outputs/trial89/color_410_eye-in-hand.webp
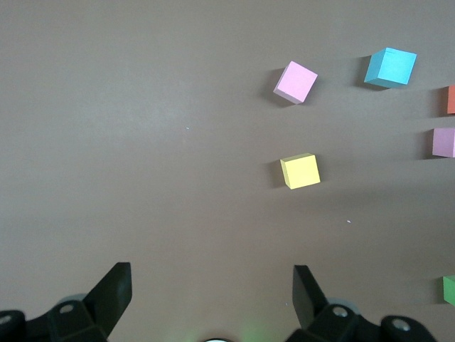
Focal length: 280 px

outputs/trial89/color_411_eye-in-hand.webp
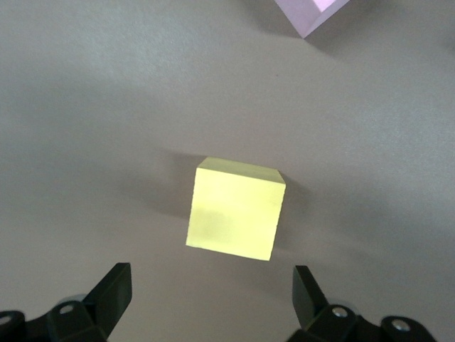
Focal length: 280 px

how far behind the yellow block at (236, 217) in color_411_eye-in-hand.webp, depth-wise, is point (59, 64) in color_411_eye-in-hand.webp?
~4.8cm
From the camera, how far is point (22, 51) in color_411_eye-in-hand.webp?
~24.7cm
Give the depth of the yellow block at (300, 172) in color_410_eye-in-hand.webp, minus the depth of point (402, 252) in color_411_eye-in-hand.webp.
32.2cm
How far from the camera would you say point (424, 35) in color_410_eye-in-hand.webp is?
~58.4cm
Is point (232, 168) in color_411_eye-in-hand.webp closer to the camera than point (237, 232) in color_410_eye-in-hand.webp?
Yep
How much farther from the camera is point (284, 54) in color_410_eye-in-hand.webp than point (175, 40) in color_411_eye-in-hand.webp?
36.4cm
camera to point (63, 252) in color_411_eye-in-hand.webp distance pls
~28.3cm
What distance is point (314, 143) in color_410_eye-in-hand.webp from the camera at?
~62.8cm
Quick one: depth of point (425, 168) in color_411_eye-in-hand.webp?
~23.9cm
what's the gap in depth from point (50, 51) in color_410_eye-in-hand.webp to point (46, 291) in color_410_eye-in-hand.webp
~9.4cm
